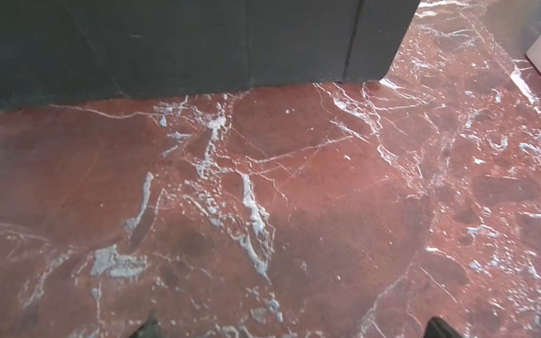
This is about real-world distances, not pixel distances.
The point at (x=264, y=46) to the point at (x=402, y=125), how far? Round it. Write numbers in words.
Answer: Twelve centimetres.
Guess how far the point at (x=402, y=125) is from the lens. Round it. Write numbers in words.
Answer: Twenty-two centimetres.
Pick the nearer of the point at (x=513, y=216) and the point at (x=330, y=316).
Answer: The point at (x=330, y=316).
delta depth the point at (x=324, y=71) vs the point at (x=166, y=204)? Round it. Write numbers in words.
Answer: Three centimetres.
Please determine whether the point at (x=302, y=100) is closer to the camera than the point at (x=264, y=46). Answer yes or no.
Answer: No.
